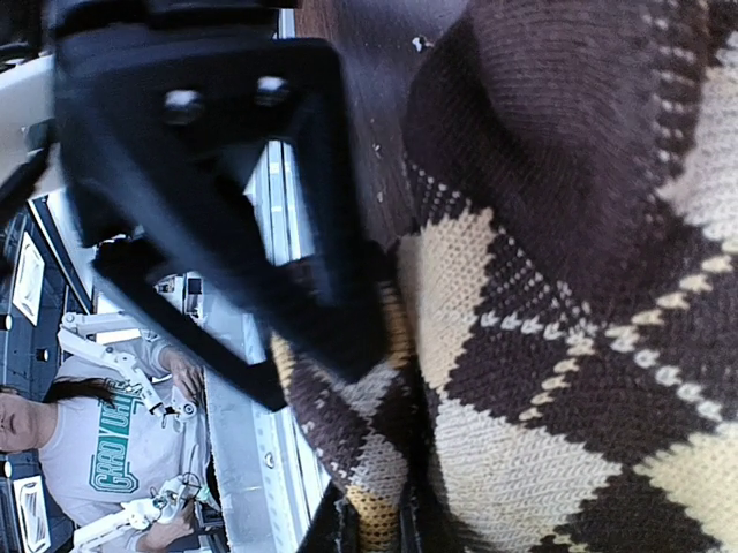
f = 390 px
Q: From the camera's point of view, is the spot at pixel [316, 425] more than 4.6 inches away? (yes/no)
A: no
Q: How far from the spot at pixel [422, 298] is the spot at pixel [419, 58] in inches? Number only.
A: 2.7
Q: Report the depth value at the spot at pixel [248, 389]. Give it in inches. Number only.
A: 4.3
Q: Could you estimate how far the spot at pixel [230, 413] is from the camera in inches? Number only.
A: 14.0
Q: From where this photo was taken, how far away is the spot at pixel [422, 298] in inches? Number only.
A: 3.2
